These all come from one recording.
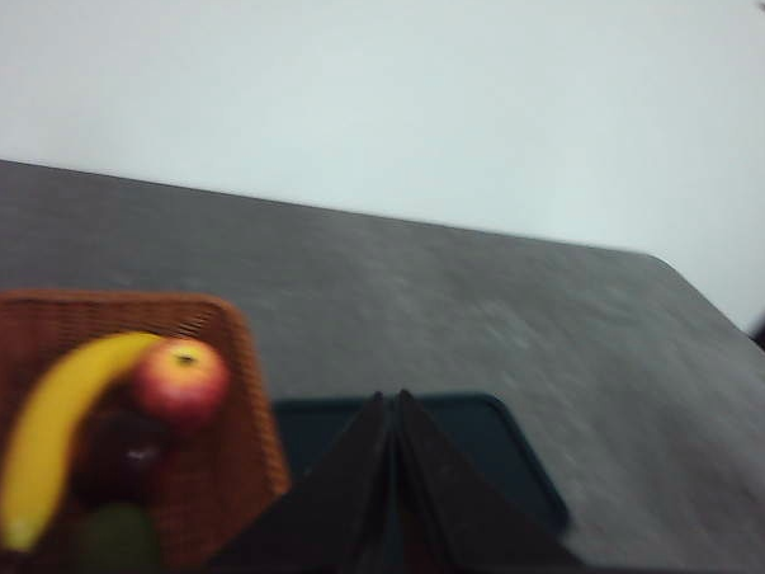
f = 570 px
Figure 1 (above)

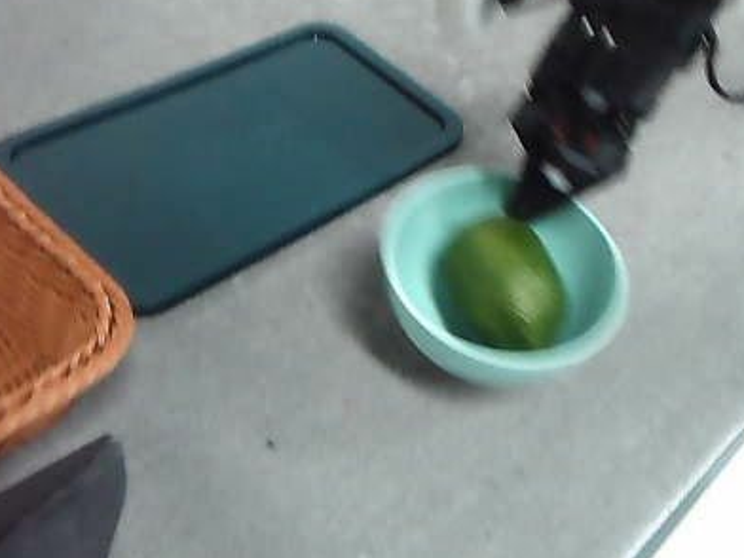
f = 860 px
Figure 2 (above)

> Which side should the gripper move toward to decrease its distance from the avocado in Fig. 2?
right
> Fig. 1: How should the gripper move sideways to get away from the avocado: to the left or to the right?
right
